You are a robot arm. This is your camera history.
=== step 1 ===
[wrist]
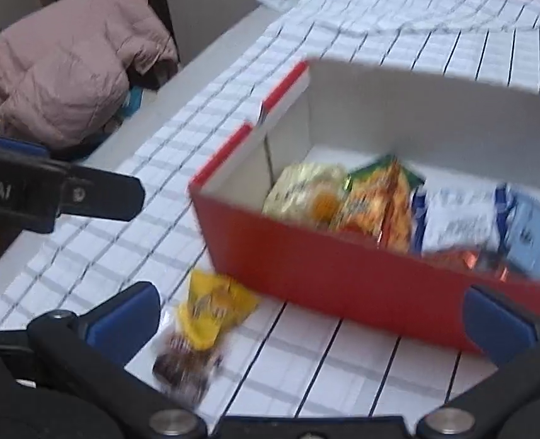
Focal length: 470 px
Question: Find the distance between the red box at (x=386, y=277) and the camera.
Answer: 285 millimeters.

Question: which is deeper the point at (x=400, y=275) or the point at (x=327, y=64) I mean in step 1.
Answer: The point at (x=327, y=64).

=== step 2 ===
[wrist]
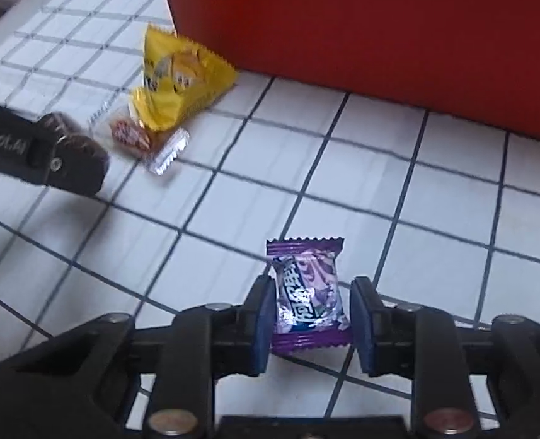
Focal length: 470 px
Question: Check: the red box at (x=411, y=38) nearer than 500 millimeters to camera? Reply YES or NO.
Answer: YES.

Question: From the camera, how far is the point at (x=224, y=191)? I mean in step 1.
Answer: 365 millimeters.

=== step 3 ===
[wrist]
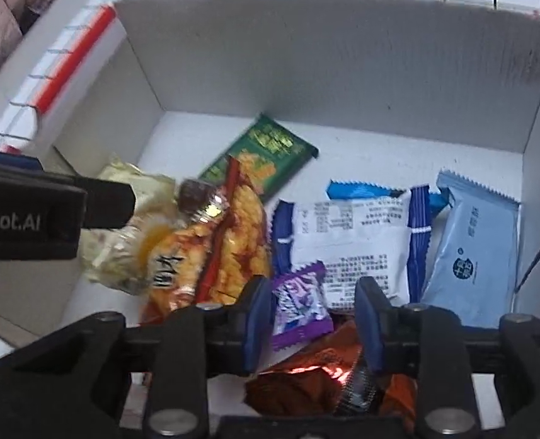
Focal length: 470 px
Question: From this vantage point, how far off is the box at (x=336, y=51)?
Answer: 259 millimeters.

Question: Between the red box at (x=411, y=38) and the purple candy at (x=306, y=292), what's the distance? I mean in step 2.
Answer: 139 millimeters.

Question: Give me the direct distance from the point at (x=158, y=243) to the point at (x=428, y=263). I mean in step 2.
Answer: 127 millimeters.

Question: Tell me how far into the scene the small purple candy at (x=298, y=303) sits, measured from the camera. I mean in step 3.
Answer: 209 millimeters.

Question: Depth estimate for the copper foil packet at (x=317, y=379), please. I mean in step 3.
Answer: 172 millimeters.

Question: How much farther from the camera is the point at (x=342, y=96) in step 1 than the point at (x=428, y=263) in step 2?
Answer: 257 millimeters.

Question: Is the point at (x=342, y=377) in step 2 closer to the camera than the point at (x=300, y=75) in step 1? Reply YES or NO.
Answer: YES.

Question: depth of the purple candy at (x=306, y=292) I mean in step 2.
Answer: 144 millimeters.

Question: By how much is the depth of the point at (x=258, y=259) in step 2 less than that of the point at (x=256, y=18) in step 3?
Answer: 44 millimeters.

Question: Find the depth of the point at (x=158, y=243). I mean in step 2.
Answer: 225 millimeters.

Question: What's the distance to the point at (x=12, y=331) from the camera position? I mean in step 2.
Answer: 206 millimeters.

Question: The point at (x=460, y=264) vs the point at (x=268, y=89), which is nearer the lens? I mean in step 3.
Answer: The point at (x=460, y=264).

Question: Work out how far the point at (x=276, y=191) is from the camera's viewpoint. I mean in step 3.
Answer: 303 millimeters.

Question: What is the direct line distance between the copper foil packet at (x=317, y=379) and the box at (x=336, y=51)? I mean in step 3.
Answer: 183 millimeters.

